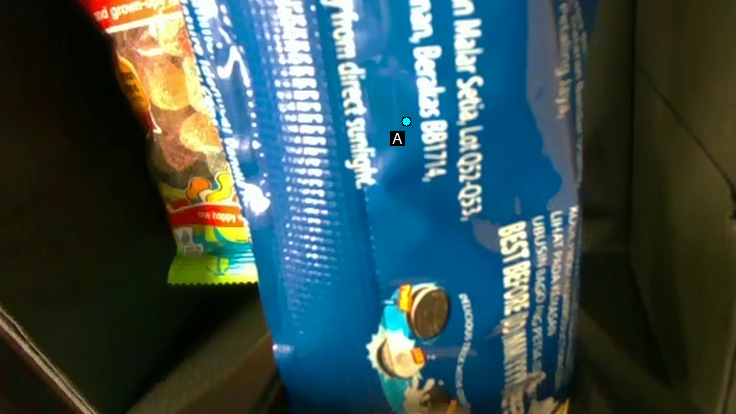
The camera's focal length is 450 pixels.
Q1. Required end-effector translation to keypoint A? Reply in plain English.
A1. 0.1 inches to the left, 2.1 inches up and 0.8 inches back, gripper frame.

